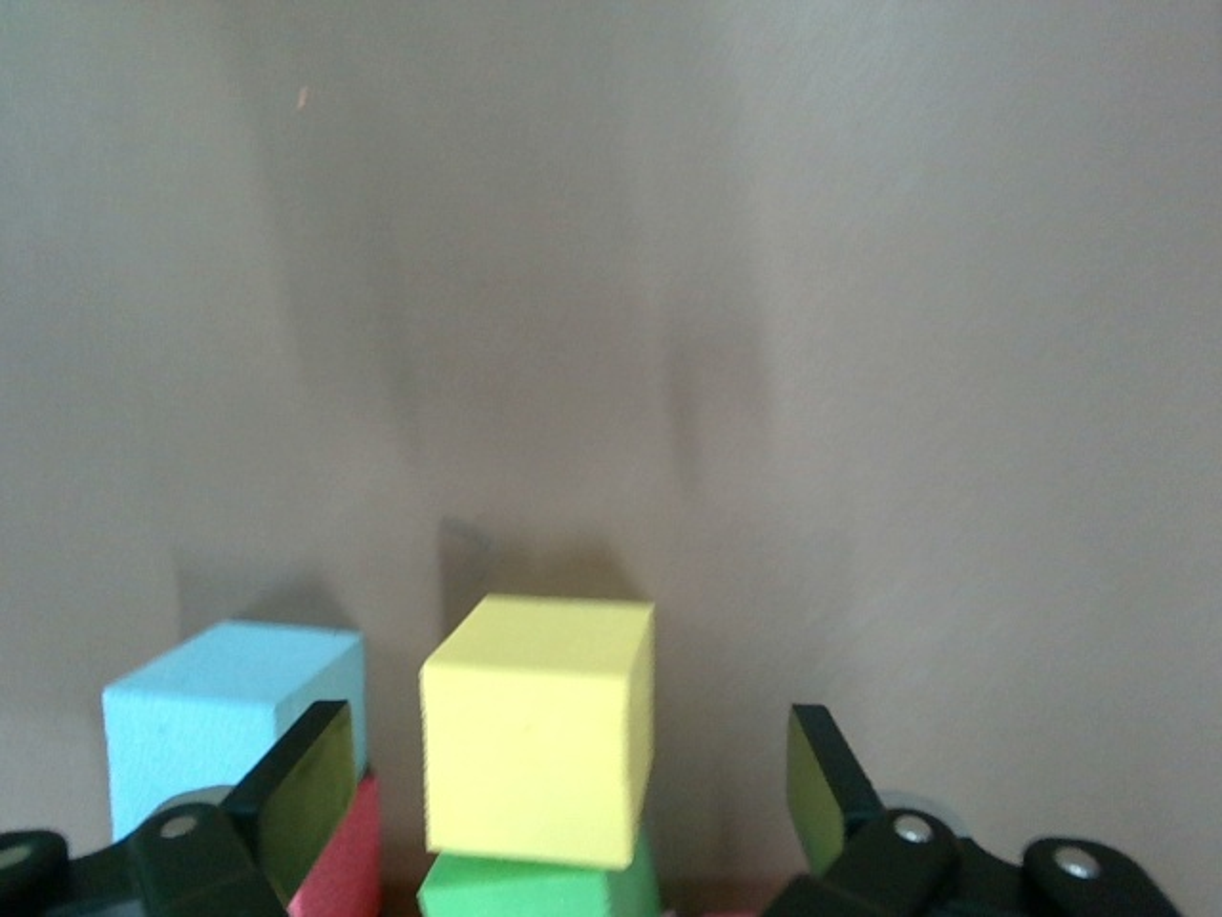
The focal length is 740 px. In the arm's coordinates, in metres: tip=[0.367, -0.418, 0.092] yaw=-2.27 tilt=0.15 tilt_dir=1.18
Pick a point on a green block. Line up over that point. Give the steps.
Green block: at (464, 887)
Where the gripper would land: (596, 681)
Offset right in the image ≈ -0.039 m
Offset up in the image ≈ -0.062 m
Image right, in the arm's axes = (cos(yaw), sin(yaw)) = (cos(-2.27), sin(-2.27)) = (-0.644, -0.765)
Image up, in the arm's axes = (-sin(yaw), cos(yaw)) = (0.765, -0.644)
Move = offset right · image right + offset up · image up = -0.039 · (-0.644, -0.765) + (-0.062) · (0.765, -0.644) = (-0.022, 0.070) m
Goal = tip + move = (0.367, -0.418) + (-0.022, 0.070) = (0.345, -0.348) m
Length of the move = √((-0.022)² + 0.070²) = 0.073 m
Lined up to begin with (within 0.02 m)? 0.073 ≥ 0.02, so no
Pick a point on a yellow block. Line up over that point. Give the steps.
Yellow block: at (537, 692)
Where the gripper would land: (596, 681)
Offset right in the image ≈ -0.016 m
Offset up in the image ≈ -0.003 m
Image right, in the arm's axes = (cos(yaw), sin(yaw)) = (cos(-2.27), sin(-2.27)) = (-0.644, -0.765)
Image up, in the arm's axes = (-sin(yaw), cos(yaw)) = (0.765, -0.644)
Move = offset right · image right + offset up · image up = -0.016 · (-0.644, -0.765) + (-0.003) · (0.765, -0.644) = (0.008, 0.014) m
Goal = tip + move = (0.367, -0.418) + (0.008, 0.014) = (0.375, -0.404) m
Length of the move = √(0.008² + 0.014²) = 0.016 m
Lined up to begin with (within 0.02 m)? 0.016 < 0.02, so yes
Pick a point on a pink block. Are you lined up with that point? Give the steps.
Pink block: at (340, 887)
Where the gripper would land: (596, 681)
Offset right in the image ≈ -0.104 m
Offset up in the image ≈ -0.102 m
Image right, in the arm's axes = (cos(yaw), sin(yaw)) = (cos(-2.27), sin(-2.27)) = (-0.644, -0.765)
Image up, in the arm's axes = (-sin(yaw), cos(yaw)) = (0.765, -0.644)
Move = offset right · image right + offset up · image up = -0.104 · (-0.644, -0.765) + (-0.102) · (0.765, -0.644) = (-0.011, 0.145) m
Goal = tip + move = (0.367, -0.418) + (-0.011, 0.145) = (0.356, -0.273) m
Length of the move = √((-0.011)² + 0.145²) = 0.145 m
Lined up (within 0.02 m)? 0.145 ≥ 0.02, so no
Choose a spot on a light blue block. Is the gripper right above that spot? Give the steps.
Light blue block: at (193, 717)
Where the gripper would land: (596, 681)
Offset right in the image ≈ -0.130 m
Offset up in the image ≈ -0.023 m
Image right, in the arm's axes = (cos(yaw), sin(yaw)) = (cos(-2.27), sin(-2.27)) = (-0.644, -0.765)
Image up, in the arm's axes = (-sin(yaw), cos(yaw)) = (0.765, -0.644)
Move = offset right · image right + offset up · image up = -0.130 · (-0.644, -0.765) + (-0.023) · (0.765, -0.644) = (0.066, 0.114) m
Goal = tip + move = (0.367, -0.418) + (0.066, 0.114) = (0.433, -0.304) m
Length of the move = √(0.066² + 0.114²) = 0.132 m
Lined up (within 0.02 m)? 0.132 ≥ 0.02, so no
